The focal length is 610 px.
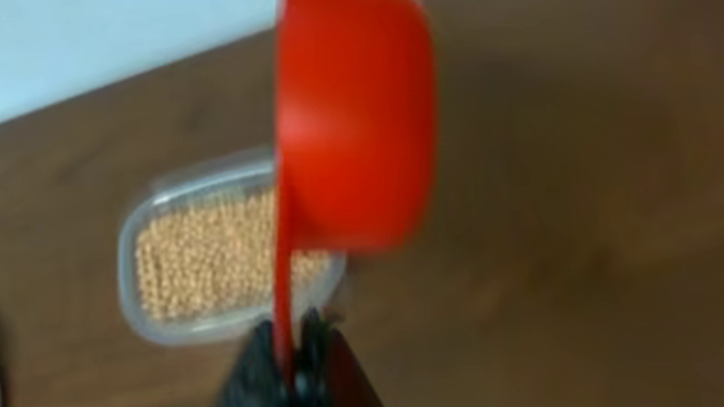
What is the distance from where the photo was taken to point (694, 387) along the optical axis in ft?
1.37

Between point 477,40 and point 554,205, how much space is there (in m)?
0.18

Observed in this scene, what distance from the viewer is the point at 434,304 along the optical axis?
0.46 meters

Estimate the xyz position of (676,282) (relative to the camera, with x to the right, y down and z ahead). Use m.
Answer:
(0.211, 0.052, 0.450)

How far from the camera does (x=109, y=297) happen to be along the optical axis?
492 millimetres

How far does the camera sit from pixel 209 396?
44.5cm

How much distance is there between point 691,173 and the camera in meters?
0.49

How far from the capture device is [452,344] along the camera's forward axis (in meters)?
0.45

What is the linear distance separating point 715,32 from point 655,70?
6.6 cm

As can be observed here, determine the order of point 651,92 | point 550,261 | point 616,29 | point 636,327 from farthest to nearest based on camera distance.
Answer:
1. point 616,29
2. point 651,92
3. point 550,261
4. point 636,327

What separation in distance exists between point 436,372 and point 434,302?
0.05 metres

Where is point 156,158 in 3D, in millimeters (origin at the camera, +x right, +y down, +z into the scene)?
(-196, -43, 560)

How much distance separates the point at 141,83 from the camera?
61.4 cm

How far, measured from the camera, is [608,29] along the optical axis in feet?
1.87

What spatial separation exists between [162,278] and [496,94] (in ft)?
1.06

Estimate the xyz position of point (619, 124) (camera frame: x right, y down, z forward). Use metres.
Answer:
(0.205, -0.065, 0.518)

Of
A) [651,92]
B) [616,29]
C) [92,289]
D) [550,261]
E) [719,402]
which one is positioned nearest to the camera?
[719,402]

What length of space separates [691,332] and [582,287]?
0.07 meters

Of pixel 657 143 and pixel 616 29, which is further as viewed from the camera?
pixel 616 29

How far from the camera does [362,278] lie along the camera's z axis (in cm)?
47.7

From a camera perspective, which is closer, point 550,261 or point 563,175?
point 550,261

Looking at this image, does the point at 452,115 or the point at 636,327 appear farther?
the point at 452,115
